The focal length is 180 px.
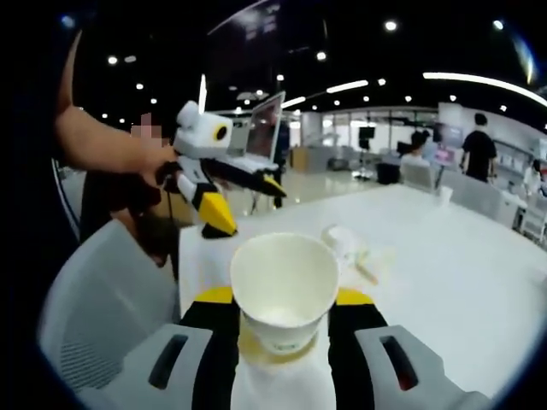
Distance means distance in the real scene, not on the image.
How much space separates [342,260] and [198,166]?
0.857ft

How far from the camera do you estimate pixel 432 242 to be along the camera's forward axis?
0.404 m

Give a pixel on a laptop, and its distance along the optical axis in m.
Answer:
[260,154], 0.611 m

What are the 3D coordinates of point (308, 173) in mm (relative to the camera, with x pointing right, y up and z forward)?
(848, 986, 5233)

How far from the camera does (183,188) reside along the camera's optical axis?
0.568ft

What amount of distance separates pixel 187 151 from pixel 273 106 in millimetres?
450

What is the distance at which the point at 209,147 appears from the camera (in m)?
0.212

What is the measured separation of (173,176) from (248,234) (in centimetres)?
33.7

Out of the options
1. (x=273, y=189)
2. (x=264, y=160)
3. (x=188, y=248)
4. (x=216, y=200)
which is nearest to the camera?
(x=216, y=200)

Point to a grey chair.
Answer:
(94,317)

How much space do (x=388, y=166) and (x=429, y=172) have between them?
114.51 inches

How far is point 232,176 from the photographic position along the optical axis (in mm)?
257

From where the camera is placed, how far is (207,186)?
0.169 meters

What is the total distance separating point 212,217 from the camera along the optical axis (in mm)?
161

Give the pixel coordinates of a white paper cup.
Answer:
(285, 286)

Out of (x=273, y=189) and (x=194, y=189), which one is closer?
(x=194, y=189)

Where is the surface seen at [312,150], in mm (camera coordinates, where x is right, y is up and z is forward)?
(972, 1664, 5090)

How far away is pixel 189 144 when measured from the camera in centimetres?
19.3

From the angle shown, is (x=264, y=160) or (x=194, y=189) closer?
(x=194, y=189)

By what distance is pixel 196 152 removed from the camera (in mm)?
202
